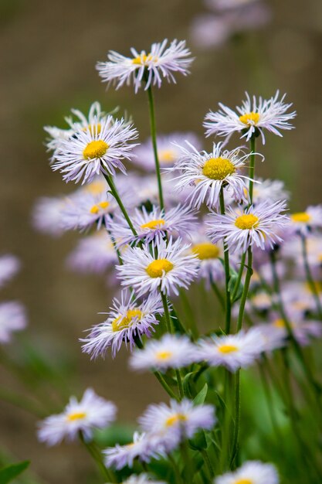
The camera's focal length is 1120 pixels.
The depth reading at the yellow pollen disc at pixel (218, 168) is 0.417 m.
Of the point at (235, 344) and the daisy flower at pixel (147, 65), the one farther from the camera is the daisy flower at pixel (147, 65).
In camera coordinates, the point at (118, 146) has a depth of 0.427 m.
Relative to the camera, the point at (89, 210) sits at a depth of 0.476 m.
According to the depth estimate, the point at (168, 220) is 0.441 m from the camera.
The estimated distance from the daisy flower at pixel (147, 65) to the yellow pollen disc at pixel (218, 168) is 0.065 m.
